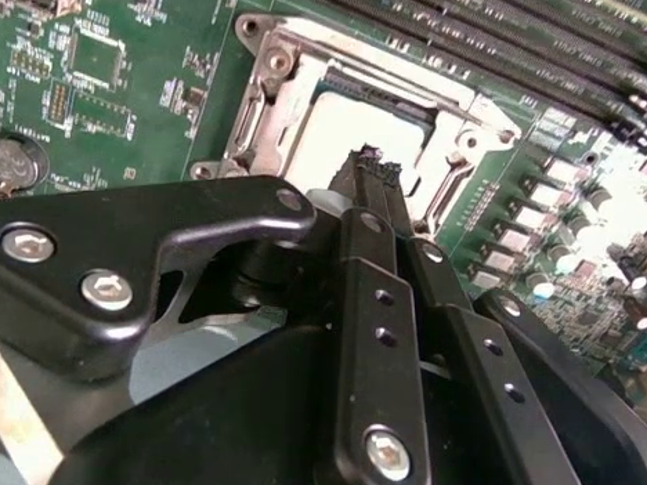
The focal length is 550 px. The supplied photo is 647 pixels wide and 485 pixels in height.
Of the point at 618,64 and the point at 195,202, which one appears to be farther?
the point at 618,64

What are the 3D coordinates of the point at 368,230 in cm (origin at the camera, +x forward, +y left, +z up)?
(11.9, -1.0, 0.3)

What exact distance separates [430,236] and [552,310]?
68 millimetres

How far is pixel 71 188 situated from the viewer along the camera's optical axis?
0.684 ft

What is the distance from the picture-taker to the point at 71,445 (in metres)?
0.062

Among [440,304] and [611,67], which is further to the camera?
[611,67]

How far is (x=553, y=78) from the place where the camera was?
6.86 inches

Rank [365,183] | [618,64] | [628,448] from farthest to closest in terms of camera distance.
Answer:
[618,64] → [365,183] → [628,448]

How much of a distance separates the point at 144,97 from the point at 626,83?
0.525 ft

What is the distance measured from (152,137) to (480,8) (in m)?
0.118

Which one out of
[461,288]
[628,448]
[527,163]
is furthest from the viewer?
[527,163]

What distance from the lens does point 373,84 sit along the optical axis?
17.8cm

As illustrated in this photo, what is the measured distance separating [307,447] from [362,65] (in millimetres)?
136

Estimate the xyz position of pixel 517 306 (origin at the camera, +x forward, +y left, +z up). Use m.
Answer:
(0.121, -0.043, -0.014)

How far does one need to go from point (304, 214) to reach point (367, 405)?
0.050 m

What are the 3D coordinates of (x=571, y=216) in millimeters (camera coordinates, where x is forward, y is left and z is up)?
(204, -93, 10)

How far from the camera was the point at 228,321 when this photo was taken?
0.368 feet

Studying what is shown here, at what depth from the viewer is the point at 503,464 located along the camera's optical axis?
0.237 feet

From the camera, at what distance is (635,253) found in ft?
0.696

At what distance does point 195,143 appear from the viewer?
0.641 ft

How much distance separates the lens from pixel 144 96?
187 mm

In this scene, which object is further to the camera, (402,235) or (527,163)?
(527,163)

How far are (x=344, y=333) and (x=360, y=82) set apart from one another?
117 millimetres
